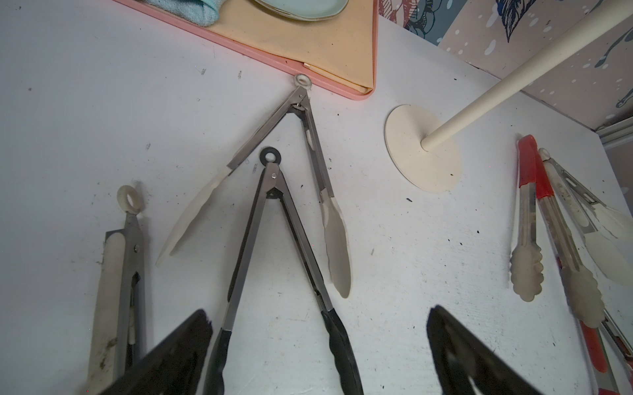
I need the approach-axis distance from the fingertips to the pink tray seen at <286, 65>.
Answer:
about 27 cm
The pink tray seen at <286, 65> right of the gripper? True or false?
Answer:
false
